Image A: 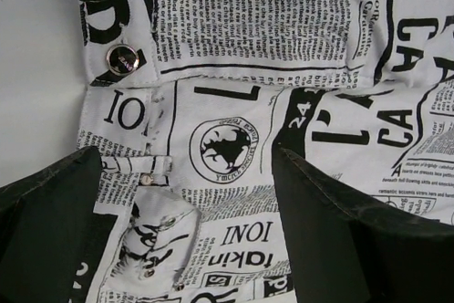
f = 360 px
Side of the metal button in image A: left.
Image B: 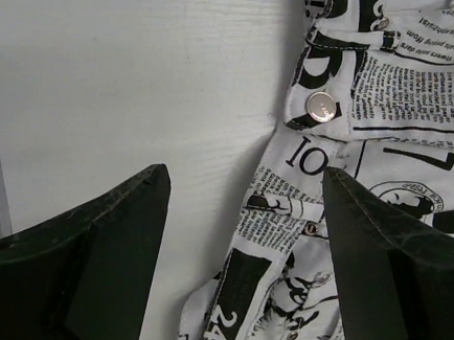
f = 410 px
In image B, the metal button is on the right.
